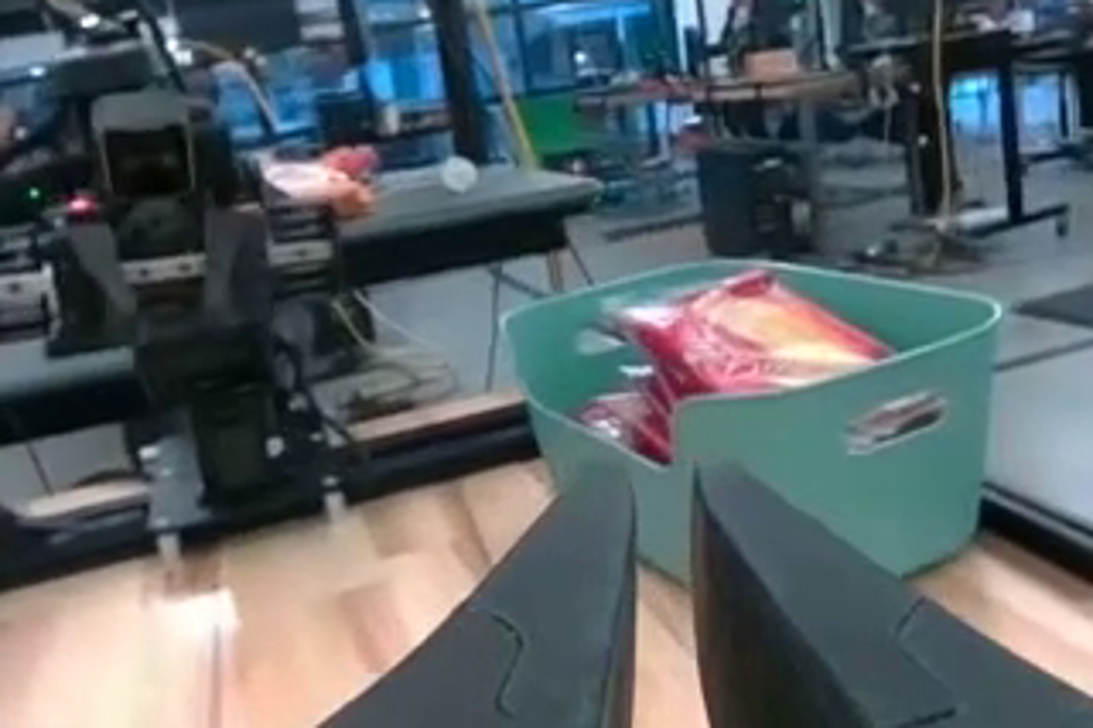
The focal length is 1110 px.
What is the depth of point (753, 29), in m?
4.907
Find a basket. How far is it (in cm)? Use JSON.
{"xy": [865, 442], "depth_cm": 50.6}
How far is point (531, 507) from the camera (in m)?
0.686
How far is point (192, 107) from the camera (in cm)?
58.3
